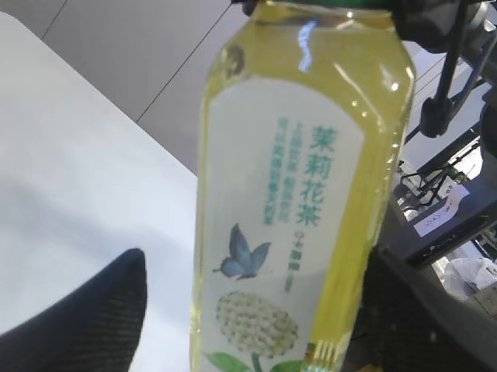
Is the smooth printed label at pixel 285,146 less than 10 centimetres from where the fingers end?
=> Yes.
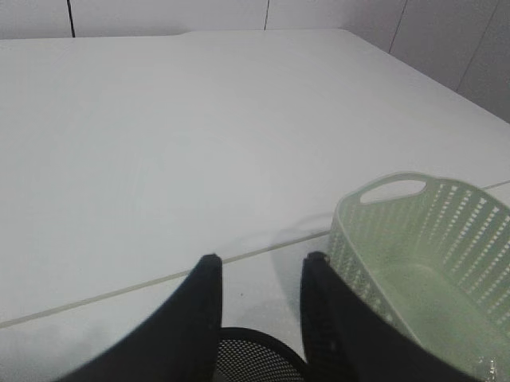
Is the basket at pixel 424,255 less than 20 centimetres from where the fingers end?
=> No.
